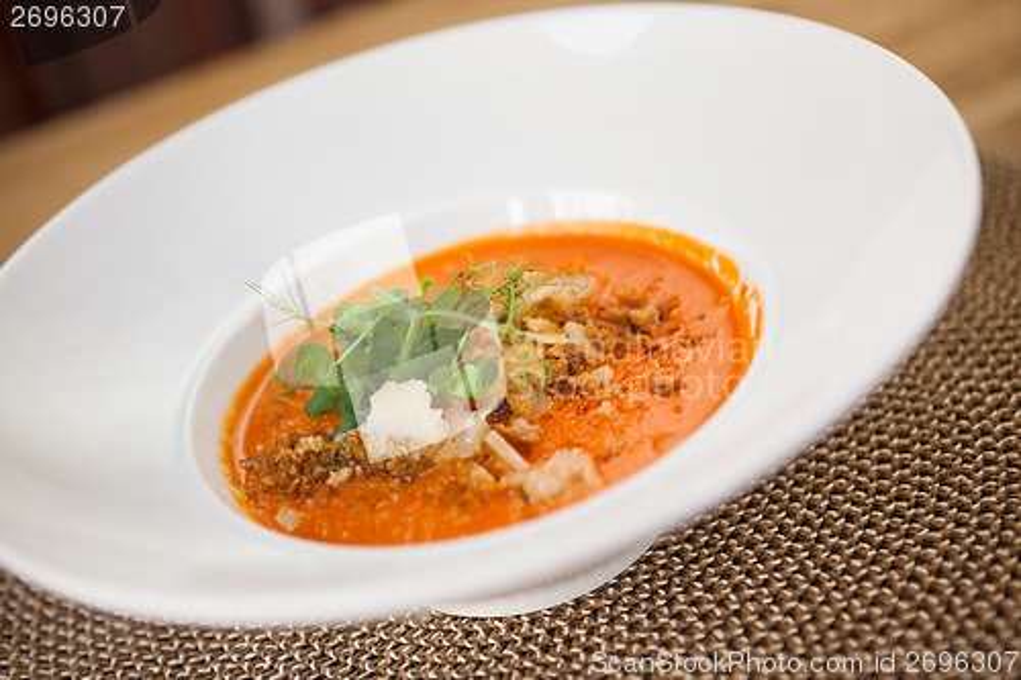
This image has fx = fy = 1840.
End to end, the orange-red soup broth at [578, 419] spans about 130 mm.
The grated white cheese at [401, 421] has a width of 18 mm.
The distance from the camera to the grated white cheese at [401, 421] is 411 mm.
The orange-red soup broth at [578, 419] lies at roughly 421 mm from the camera.
